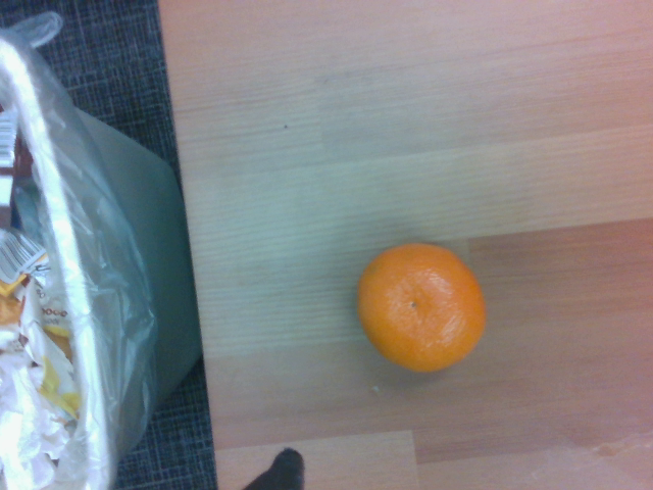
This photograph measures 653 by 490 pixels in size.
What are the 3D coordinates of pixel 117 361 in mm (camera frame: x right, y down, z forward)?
(-124, 72, 367)

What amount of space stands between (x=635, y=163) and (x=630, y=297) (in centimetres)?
6.4

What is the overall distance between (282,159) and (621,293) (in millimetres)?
175

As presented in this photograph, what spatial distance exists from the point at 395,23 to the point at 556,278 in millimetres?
146

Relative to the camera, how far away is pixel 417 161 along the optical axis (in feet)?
0.996

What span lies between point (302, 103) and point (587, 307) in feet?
0.554

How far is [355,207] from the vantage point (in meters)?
0.304

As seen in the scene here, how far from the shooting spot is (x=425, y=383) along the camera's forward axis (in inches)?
11.78

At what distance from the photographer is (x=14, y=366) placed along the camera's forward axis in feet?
1.069

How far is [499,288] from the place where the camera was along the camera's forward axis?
29.9 cm

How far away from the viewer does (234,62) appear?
1.012 feet

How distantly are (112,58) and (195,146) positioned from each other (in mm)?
735

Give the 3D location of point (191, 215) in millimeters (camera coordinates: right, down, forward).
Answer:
(-68, -12, 307)

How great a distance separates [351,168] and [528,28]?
10.9cm

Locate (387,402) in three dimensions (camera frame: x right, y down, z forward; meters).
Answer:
(0.029, 0.079, 0.300)

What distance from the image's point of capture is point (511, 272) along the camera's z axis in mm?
299

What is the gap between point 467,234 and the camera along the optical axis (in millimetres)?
301

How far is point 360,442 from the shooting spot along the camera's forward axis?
0.299 metres
